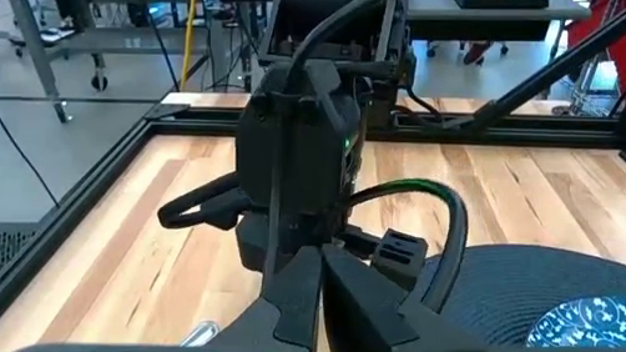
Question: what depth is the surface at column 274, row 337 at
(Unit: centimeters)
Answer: Approximately 5.9 cm.

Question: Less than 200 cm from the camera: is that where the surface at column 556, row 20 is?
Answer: Yes.

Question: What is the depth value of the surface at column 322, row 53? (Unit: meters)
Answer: Approximately 0.247 m.

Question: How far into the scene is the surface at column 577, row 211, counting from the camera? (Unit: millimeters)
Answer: Approximately 502 mm.

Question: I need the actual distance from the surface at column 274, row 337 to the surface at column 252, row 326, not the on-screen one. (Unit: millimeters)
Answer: Approximately 5 mm.

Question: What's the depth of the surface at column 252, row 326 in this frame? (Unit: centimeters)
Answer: Approximately 6.2 cm.

